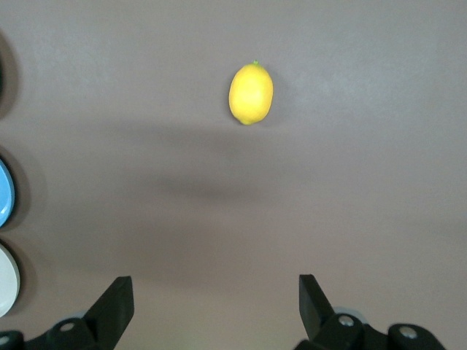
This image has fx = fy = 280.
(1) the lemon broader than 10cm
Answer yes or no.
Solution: No
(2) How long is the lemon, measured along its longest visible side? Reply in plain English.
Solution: I'd say 9.1cm.
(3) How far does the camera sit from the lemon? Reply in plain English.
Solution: It's roughly 39.3cm from the lens.
